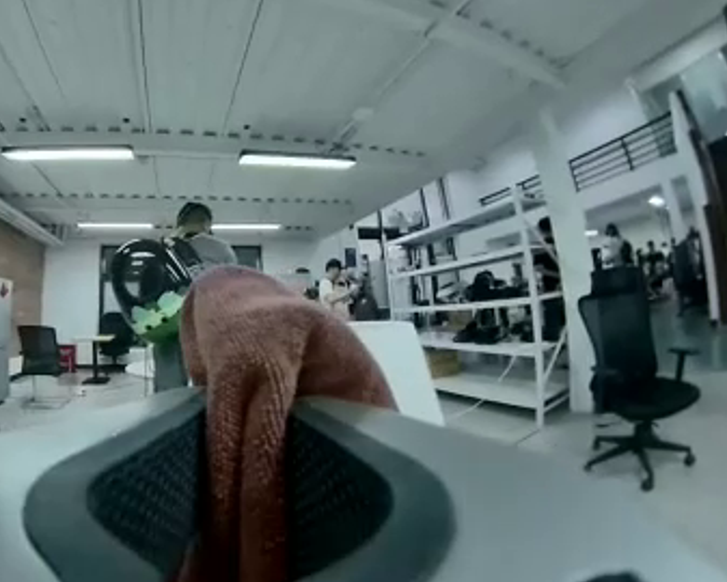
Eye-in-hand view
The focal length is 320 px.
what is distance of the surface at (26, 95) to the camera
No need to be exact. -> about 4 feet
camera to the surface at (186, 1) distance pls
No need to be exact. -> about 4 feet
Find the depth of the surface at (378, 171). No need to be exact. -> about 14 feet
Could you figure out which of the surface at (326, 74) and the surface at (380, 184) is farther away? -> the surface at (380, 184)
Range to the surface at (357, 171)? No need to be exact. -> about 14 feet
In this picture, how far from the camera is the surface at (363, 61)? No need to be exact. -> about 7 feet
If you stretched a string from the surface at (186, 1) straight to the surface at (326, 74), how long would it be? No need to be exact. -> about 4 feet
